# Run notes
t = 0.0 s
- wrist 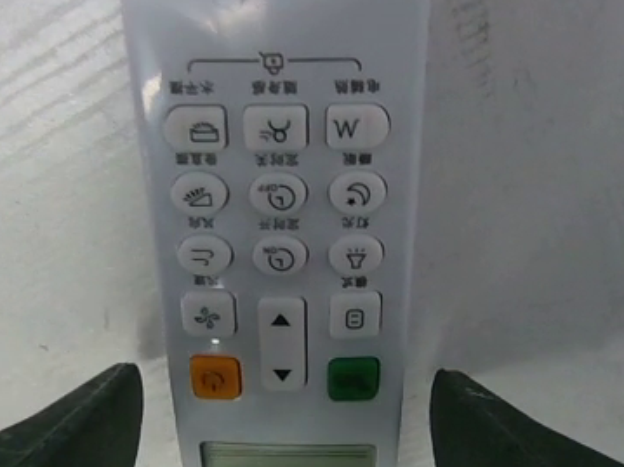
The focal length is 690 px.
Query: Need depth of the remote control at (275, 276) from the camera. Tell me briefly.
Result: Looks like 120 mm.
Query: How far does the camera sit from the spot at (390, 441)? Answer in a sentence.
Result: It's about 136 mm away.
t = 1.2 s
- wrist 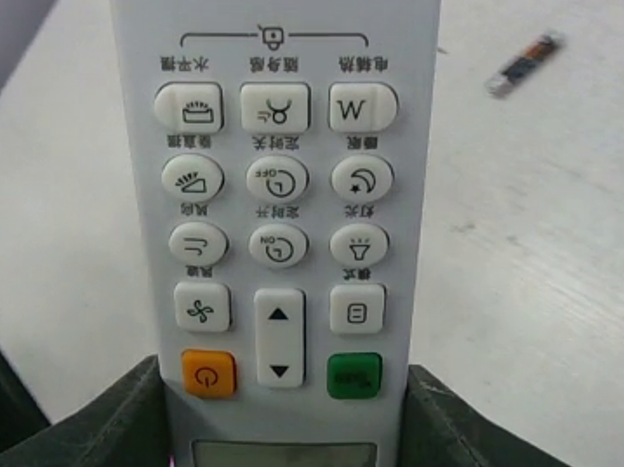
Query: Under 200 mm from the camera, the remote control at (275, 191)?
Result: Yes
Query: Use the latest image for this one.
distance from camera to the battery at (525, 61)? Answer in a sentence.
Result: It's 366 mm away.
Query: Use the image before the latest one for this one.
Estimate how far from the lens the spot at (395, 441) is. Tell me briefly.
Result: About 136 mm from the camera.
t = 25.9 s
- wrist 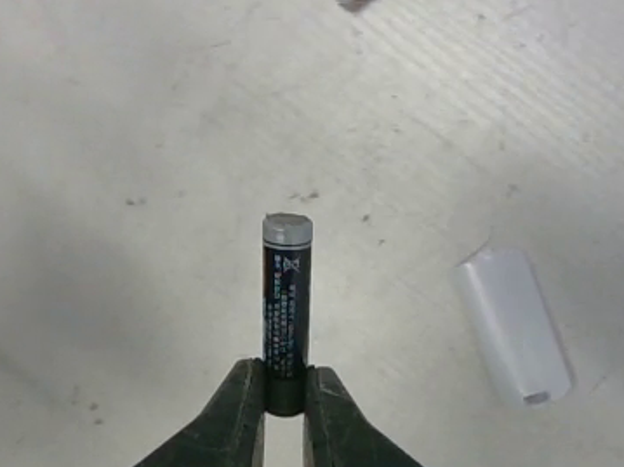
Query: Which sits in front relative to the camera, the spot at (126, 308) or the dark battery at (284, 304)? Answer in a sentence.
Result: The closer one is the dark battery at (284, 304).
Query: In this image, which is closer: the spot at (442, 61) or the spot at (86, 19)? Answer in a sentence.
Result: The closer one is the spot at (442, 61).
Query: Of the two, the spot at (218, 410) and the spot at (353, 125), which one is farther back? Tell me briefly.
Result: The spot at (353, 125), by depth.
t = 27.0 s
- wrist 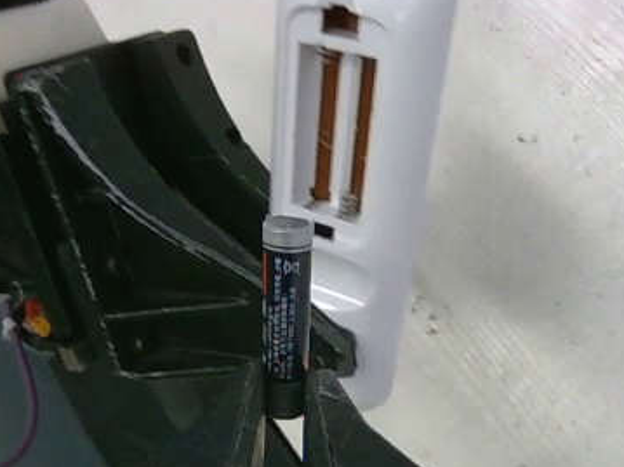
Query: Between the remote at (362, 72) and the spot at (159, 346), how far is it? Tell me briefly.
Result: Looks like 111 mm.
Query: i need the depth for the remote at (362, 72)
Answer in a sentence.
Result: That's 172 mm.
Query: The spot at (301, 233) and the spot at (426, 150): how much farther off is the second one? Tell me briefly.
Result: Something like 51 mm.
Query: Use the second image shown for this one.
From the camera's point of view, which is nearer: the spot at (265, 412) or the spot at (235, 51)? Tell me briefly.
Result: The spot at (235, 51), I think.
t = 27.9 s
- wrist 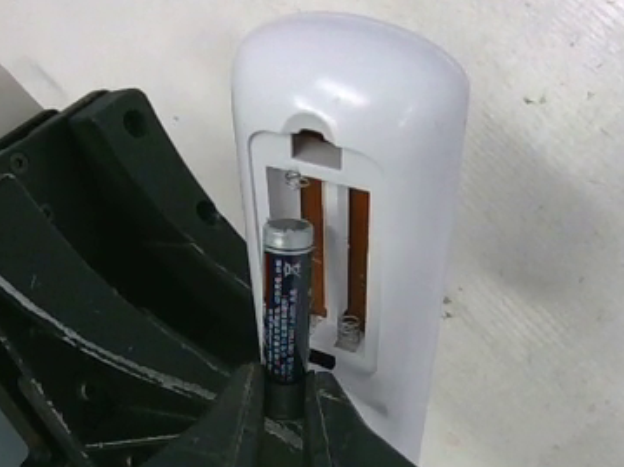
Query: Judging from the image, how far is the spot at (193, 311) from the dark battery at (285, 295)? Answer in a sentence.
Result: My estimate is 79 mm.
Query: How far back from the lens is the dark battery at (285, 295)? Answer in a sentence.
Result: It's 132 mm away.
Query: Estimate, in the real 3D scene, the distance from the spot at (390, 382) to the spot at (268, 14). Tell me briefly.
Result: Around 263 mm.
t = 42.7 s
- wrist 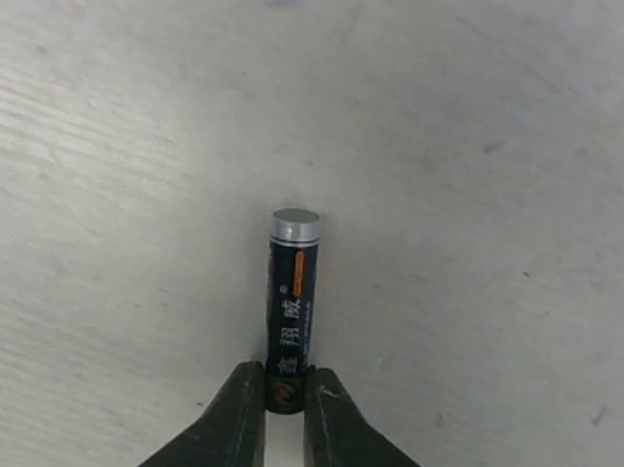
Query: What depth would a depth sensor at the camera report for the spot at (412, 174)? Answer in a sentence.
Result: The camera is 136 mm from the spot at (412, 174).
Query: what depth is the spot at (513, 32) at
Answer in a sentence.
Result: It's about 127 mm away.
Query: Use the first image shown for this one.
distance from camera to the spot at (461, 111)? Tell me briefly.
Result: Roughly 131 mm from the viewpoint.
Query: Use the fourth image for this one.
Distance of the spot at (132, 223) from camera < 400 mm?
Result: Yes
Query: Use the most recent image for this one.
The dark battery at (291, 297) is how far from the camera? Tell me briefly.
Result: Looks like 135 mm.
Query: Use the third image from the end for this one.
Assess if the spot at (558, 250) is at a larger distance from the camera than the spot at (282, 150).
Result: Yes
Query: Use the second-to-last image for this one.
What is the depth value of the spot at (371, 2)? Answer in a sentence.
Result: I'd estimate 341 mm.
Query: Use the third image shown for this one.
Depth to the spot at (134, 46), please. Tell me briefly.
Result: 300 mm, roughly.
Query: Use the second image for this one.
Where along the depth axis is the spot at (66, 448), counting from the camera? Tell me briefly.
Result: 91 mm.
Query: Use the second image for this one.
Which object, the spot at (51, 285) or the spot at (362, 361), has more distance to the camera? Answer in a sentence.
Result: It would be the spot at (51, 285).
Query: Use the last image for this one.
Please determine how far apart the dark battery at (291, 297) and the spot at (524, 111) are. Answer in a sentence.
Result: My estimate is 57 mm.
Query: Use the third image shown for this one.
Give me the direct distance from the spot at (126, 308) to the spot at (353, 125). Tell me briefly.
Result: Approximately 133 mm.
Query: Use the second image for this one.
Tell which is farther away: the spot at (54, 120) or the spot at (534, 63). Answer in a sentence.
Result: The farther one is the spot at (54, 120).
